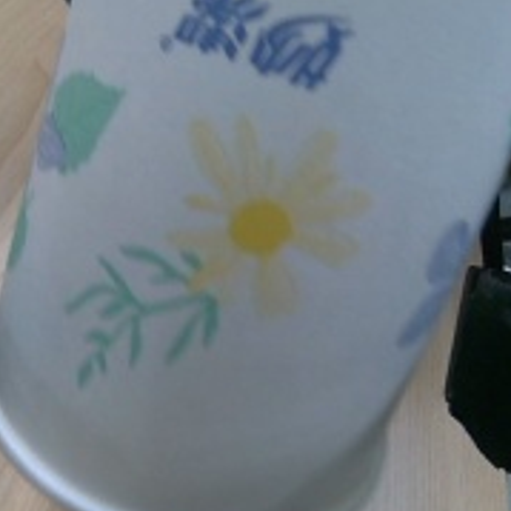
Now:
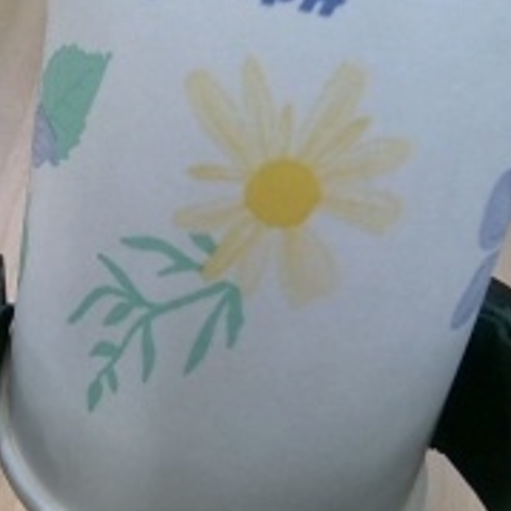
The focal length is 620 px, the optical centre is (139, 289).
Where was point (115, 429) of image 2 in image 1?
moved
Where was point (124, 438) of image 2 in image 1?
moved
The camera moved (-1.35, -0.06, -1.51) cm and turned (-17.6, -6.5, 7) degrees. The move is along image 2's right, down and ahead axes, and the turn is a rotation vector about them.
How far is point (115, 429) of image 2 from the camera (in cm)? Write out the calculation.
In image 1: it moved, so can't triangulate
Depth by eye ~ 7.3 cm
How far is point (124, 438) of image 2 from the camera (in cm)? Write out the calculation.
In image 1: it moved, so can't triangulate
Depth by eye ~ 7.3 cm
